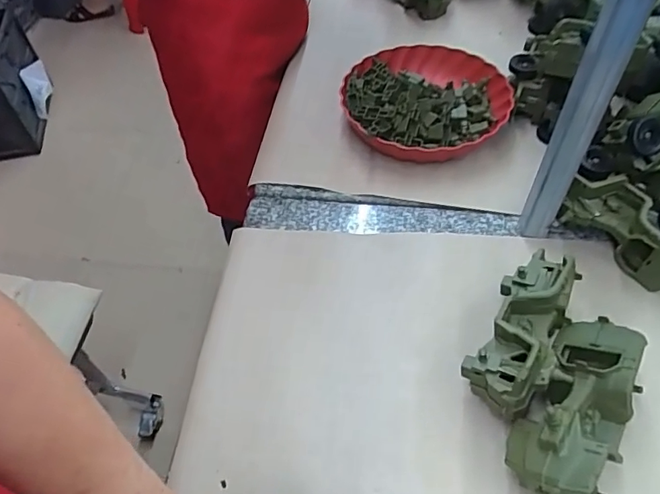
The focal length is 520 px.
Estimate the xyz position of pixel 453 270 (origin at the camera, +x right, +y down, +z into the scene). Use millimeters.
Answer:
(145, 27, 607)

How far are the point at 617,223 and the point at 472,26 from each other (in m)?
0.575

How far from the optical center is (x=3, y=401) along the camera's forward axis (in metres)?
0.284

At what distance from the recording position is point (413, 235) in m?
0.653

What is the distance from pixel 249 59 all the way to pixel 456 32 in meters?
0.431

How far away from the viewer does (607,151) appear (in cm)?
62.2

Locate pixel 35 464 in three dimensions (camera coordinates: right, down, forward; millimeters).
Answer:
(-171, 126, 299)

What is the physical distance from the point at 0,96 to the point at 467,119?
6.083 feet

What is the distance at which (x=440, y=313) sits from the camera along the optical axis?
1.933ft

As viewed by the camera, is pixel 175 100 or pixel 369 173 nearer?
pixel 369 173

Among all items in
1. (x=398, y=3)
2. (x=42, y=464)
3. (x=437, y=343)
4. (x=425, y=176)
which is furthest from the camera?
(x=398, y=3)

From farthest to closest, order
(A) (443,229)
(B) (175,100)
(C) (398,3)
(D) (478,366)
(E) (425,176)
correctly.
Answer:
(C) (398,3) → (B) (175,100) → (E) (425,176) → (A) (443,229) → (D) (478,366)

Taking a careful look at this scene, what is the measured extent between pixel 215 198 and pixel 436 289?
54.7 centimetres

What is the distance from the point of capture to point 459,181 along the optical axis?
76.6 cm

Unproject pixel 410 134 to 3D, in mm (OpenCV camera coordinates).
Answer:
(109, -153, 702)

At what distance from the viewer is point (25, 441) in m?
0.293

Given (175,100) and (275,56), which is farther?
(175,100)

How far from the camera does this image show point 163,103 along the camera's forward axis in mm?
2277

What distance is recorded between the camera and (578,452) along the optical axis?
420 mm

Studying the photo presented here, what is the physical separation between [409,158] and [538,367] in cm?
35.3

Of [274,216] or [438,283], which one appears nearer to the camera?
[438,283]

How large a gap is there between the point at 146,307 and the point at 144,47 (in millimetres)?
1360

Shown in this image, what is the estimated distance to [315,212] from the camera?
2.271ft
